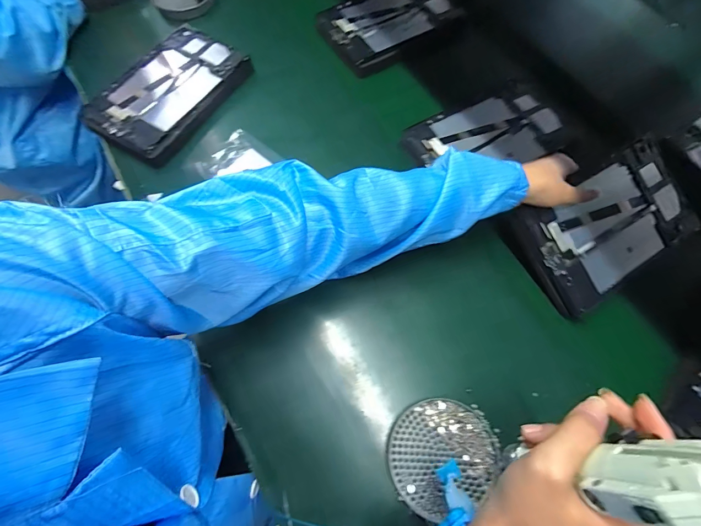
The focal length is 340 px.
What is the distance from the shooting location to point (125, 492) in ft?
0.651

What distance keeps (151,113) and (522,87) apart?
60.3 cm

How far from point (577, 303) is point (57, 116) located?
98.9 centimetres

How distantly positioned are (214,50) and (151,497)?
0.647m

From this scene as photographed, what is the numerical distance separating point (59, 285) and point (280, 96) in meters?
0.518

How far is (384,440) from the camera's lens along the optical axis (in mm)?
388

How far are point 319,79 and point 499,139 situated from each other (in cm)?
32.6

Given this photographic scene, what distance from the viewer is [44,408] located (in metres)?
0.171

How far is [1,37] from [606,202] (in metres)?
0.900

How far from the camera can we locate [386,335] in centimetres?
44.4

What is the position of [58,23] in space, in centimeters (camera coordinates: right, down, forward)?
(-50.1, -40.9, 58.8)

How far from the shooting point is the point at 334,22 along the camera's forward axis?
24.46 inches

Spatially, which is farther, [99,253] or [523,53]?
[523,53]

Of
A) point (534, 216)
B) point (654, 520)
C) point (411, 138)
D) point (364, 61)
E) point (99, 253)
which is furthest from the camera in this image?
point (364, 61)

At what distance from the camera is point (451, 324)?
0.445 m

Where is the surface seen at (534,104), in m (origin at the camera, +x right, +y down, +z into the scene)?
(0.301, -0.259, 0.560)

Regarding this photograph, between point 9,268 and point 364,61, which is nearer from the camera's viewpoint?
point 9,268

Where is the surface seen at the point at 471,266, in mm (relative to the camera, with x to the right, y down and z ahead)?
(164, 4, 464)

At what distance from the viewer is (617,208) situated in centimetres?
45.2

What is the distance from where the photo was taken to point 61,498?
0.559 ft

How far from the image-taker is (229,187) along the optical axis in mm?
303

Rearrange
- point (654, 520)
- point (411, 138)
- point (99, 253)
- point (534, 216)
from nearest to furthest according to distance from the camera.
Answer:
point (654, 520) → point (99, 253) → point (534, 216) → point (411, 138)

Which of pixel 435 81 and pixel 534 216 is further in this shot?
pixel 435 81
